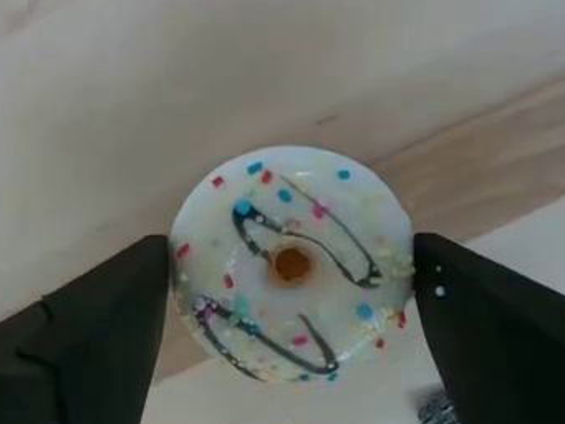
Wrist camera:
Input: Find the true width of the small white-iced donut. Report lengths in inches. Leave out the unit.
Output: 1.8
